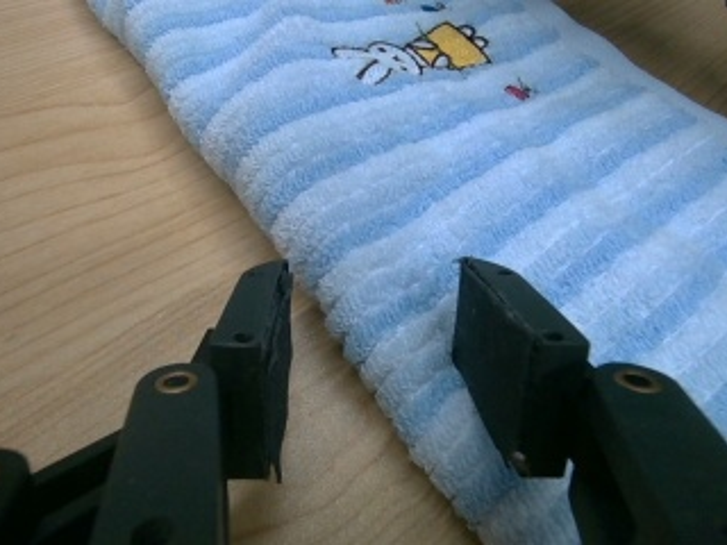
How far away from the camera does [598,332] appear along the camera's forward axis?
0.109 meters

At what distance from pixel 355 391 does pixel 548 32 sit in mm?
149

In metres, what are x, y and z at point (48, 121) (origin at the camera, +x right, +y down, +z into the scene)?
(-0.095, -0.046, 0.140)

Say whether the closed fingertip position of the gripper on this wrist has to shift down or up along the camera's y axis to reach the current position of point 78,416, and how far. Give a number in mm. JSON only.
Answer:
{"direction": "down", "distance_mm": 23}

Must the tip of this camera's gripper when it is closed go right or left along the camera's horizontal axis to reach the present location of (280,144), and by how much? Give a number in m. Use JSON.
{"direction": "left", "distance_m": 0.021}

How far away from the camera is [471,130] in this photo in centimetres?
14.2

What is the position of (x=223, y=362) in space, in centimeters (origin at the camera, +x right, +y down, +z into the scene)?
(-2.0, 1.3, 6.9)

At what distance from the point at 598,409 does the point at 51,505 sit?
7.0 cm

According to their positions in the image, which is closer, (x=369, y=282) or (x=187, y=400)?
(x=187, y=400)

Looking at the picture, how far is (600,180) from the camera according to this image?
0.463 ft

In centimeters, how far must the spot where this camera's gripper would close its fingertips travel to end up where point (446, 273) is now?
2.0

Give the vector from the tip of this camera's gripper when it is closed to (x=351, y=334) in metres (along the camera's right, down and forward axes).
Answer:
(-0.003, 0.006, -0.006)

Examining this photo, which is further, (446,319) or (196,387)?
(446,319)

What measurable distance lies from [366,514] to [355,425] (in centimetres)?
1.8

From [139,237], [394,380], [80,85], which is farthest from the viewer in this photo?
[80,85]

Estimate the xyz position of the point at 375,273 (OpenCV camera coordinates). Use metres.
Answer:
(0.002, 0.000, 0.111)

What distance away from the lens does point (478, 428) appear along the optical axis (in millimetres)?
95

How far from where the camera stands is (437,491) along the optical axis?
4.03 inches

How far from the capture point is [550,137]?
0.148m

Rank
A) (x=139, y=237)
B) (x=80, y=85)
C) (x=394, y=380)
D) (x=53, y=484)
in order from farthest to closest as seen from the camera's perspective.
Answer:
(x=80, y=85) > (x=139, y=237) > (x=394, y=380) > (x=53, y=484)

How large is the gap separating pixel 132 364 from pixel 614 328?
10.6cm

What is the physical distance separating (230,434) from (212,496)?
2.3cm

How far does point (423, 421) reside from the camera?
0.102 meters

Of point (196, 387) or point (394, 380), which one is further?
point (394, 380)

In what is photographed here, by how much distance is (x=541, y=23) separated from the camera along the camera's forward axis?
0.184m

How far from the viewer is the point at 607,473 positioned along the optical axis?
0.210 ft
